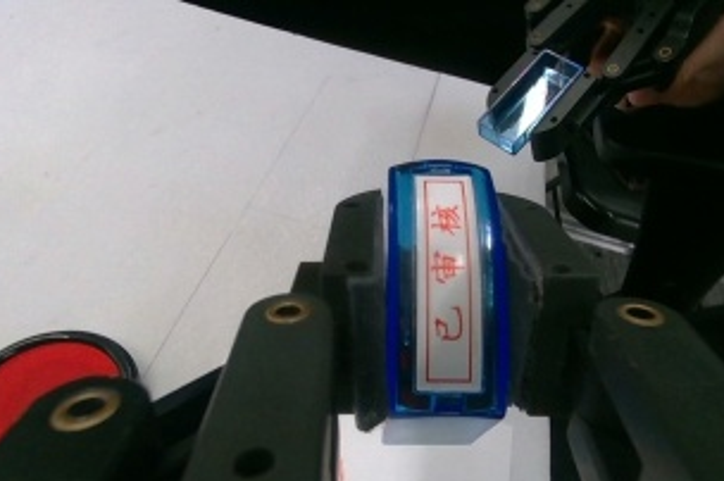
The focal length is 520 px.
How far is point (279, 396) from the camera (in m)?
0.062
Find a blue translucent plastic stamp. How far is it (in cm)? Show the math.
Pixel: (446, 305)
Endpoints: (447, 163), (447, 415)
Apparent size = 415 − 163 = 252 px
Actual size ≈ 5.0 cm
Distance from the camera = focal length × actual size ÷ apparent size = 520 × 5.0 ÷ 252 = 10.3 cm
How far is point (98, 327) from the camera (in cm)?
25.3
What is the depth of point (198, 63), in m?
0.423
